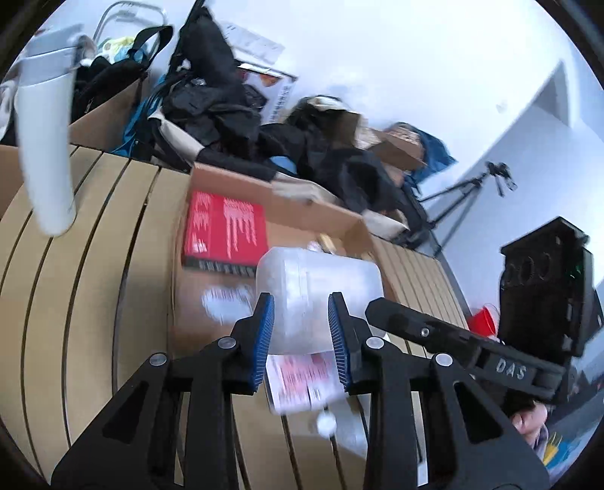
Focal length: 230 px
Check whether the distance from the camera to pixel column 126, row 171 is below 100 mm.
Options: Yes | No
No
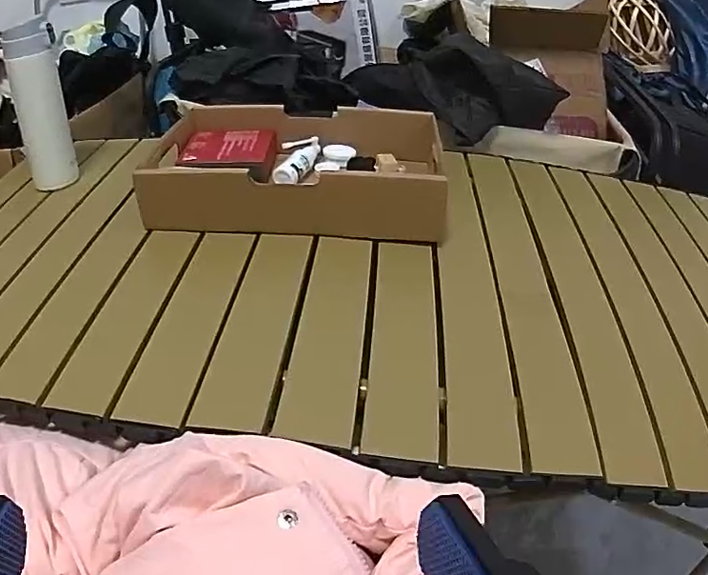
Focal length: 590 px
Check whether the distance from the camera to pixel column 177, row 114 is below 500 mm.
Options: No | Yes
No
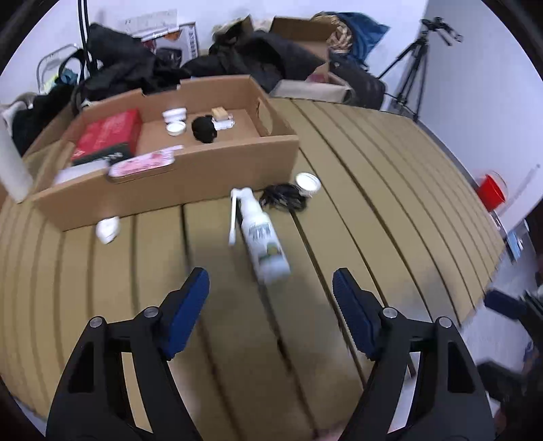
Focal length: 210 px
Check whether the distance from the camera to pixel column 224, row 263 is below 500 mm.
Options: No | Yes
Yes
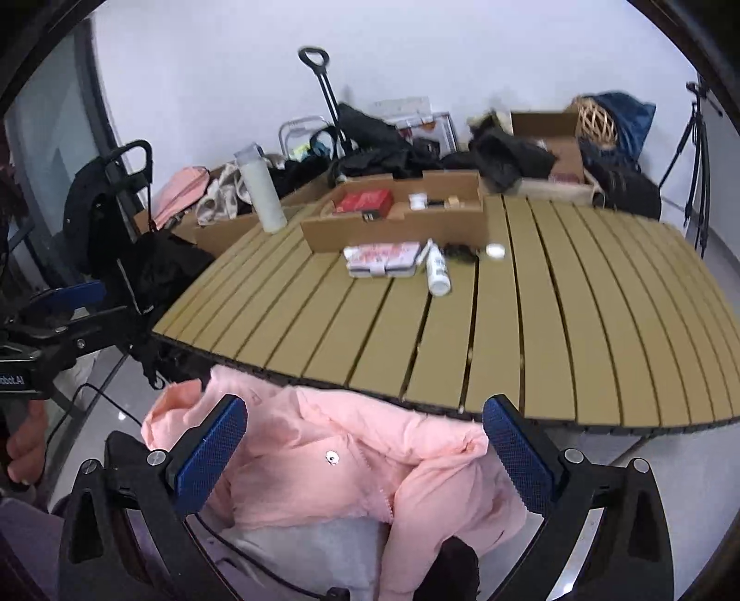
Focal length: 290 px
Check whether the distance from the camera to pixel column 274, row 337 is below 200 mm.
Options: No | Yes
No
